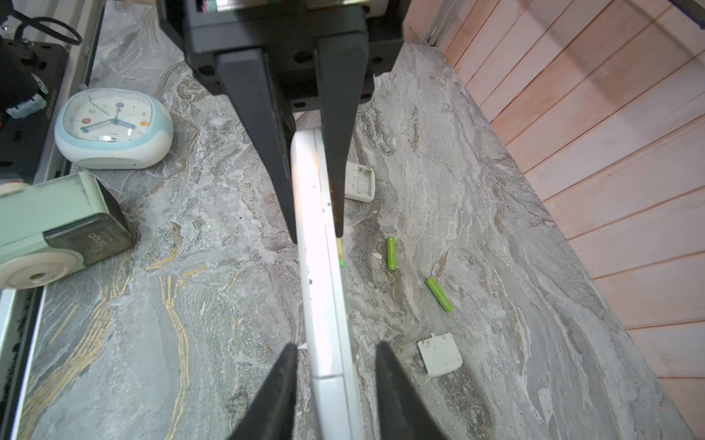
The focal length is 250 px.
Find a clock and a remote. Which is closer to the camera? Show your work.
Clock: at (112, 127), depth ≈ 26.6 cm
Remote: at (324, 304), depth ≈ 8.8 cm
Compare the depths: 8.8 < 26.6
Closer to the camera: remote
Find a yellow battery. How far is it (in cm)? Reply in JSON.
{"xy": [339, 246], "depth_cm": 9.9}
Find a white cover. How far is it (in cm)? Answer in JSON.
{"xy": [439, 354], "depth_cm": 28.1}
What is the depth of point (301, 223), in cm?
9.8
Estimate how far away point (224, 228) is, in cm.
28.7
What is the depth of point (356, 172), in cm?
35.8
